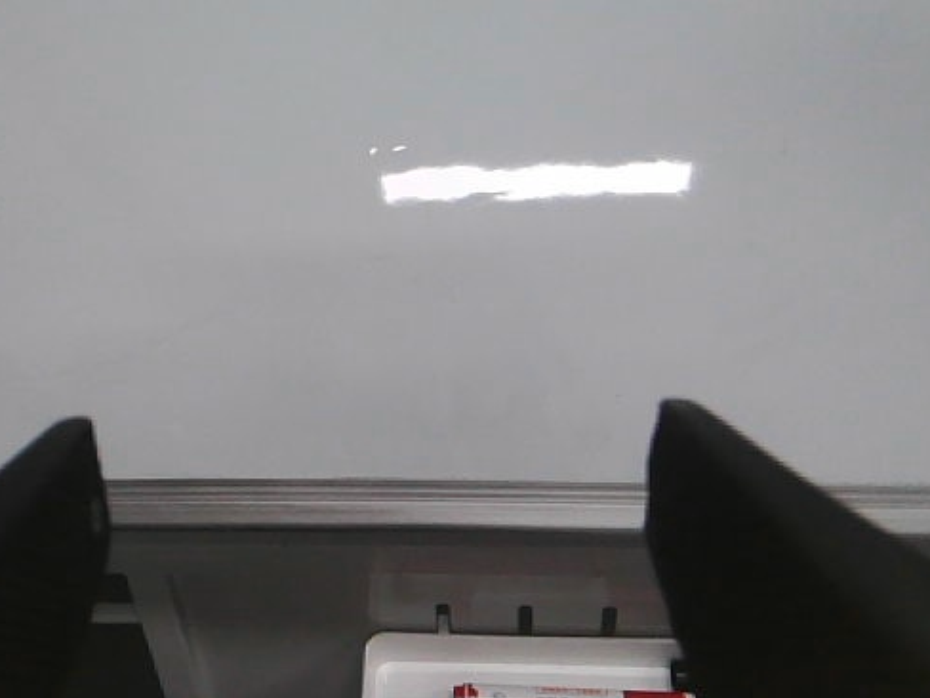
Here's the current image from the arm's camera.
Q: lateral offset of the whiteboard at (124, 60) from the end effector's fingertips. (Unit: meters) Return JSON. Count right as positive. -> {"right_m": -0.098}
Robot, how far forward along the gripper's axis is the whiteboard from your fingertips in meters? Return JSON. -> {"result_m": 0.272}
